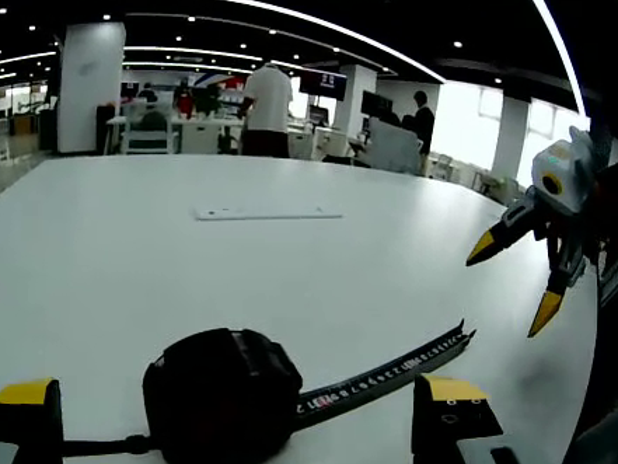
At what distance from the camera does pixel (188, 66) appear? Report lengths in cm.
Somewhere near 499.9 cm.
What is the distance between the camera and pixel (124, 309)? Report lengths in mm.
Maybe 236 mm.
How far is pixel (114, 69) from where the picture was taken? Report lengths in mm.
Somewhere near 3929 mm.
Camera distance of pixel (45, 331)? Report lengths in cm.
The depth is 17.3 cm.
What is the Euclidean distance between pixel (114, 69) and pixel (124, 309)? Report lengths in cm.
Estimated: 575.2 cm.
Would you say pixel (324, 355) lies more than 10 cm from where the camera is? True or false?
true
